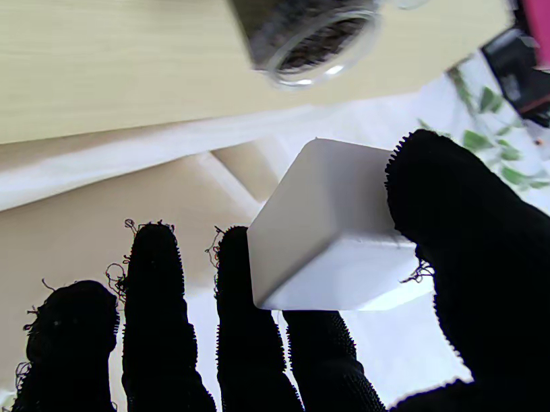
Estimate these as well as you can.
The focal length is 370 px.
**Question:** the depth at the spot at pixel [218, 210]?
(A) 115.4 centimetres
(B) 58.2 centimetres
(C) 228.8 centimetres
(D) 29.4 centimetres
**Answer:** (B) 58.2 centimetres

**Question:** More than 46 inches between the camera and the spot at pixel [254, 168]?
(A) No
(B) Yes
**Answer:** (A) No

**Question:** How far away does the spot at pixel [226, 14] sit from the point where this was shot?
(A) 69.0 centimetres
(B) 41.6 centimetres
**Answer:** (B) 41.6 centimetres

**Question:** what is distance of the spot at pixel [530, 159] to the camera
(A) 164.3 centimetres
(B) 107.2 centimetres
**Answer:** (B) 107.2 centimetres

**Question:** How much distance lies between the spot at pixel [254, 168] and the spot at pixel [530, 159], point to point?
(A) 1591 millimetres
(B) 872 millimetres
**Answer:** (B) 872 millimetres

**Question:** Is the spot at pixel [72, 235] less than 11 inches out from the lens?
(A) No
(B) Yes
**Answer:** (A) No

